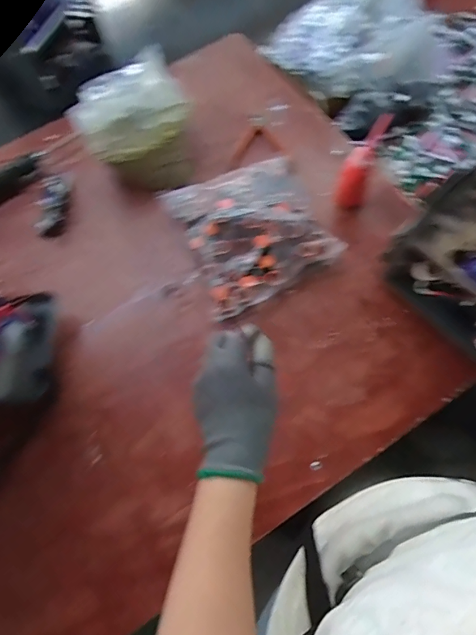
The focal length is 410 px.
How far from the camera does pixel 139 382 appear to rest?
0.561 meters

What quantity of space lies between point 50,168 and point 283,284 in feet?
1.525

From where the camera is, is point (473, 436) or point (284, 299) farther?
point (473, 436)

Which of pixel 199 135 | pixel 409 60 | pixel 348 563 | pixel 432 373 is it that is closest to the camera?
pixel 348 563

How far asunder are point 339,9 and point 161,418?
2.779 ft

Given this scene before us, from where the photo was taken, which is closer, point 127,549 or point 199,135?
point 127,549

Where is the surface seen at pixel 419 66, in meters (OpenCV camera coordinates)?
(0.374, -0.517, 0.836)

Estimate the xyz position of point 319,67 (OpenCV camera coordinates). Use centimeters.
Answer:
(16.2, -49.6, 80.3)

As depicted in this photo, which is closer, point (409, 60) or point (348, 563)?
point (348, 563)

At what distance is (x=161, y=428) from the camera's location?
53.9 cm

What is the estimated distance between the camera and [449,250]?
1.527ft

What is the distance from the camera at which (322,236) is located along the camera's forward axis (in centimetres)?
58.8

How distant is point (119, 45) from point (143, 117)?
408 millimetres

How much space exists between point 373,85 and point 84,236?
60.3 cm

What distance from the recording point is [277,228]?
1.952ft

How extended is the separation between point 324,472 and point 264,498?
0.270 ft

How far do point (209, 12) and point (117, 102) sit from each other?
69.4 cm

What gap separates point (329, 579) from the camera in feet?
1.172

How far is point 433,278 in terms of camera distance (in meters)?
0.512

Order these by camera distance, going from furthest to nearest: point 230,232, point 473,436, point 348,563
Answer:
point 473,436 > point 230,232 > point 348,563

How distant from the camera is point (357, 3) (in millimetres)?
793

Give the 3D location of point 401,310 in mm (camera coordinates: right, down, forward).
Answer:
(231, -9, 573)

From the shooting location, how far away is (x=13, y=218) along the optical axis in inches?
27.55
